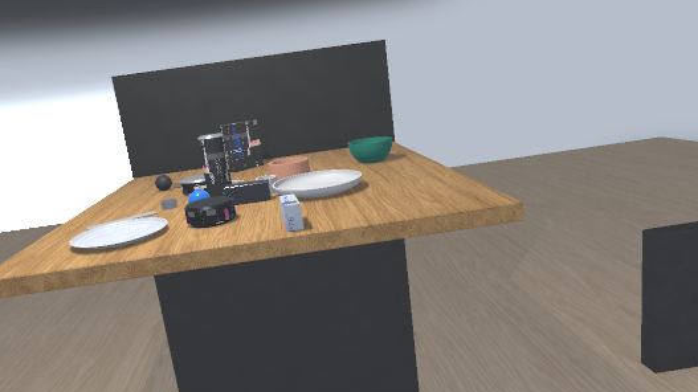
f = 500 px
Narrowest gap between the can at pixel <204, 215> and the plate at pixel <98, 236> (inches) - 1.3 inches
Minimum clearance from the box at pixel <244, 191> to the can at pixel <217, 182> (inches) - 1.5 inches
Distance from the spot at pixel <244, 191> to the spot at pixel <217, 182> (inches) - 3.5 inches
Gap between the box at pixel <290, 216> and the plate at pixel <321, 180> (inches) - 3.9 inches
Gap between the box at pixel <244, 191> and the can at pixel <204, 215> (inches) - 2.2 inches
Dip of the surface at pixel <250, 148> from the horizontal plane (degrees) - 90 degrees
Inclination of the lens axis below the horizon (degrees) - 13 degrees
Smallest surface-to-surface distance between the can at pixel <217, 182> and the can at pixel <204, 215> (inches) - 4.8 inches
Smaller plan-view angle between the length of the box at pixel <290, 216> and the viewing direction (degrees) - 12 degrees
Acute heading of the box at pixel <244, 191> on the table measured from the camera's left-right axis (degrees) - 7 degrees
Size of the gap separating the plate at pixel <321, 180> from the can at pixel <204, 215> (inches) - 3.9 inches
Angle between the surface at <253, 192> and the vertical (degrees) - 0 degrees
